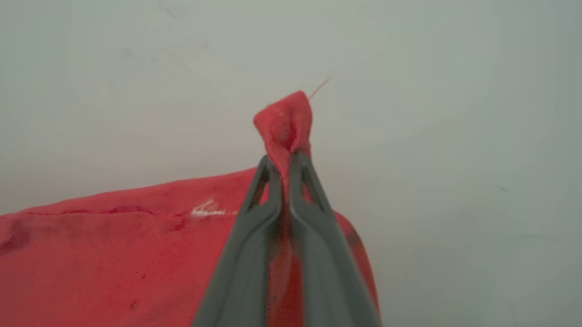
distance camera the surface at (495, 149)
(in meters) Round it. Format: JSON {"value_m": 0.24}
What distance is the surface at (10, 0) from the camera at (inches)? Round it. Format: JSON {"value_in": 9}
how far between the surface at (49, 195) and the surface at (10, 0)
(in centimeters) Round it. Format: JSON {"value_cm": 17}
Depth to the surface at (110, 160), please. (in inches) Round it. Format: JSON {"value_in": 11}
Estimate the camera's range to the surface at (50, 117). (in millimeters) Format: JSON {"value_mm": 256}
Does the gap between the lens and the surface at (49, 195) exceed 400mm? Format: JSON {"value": false}
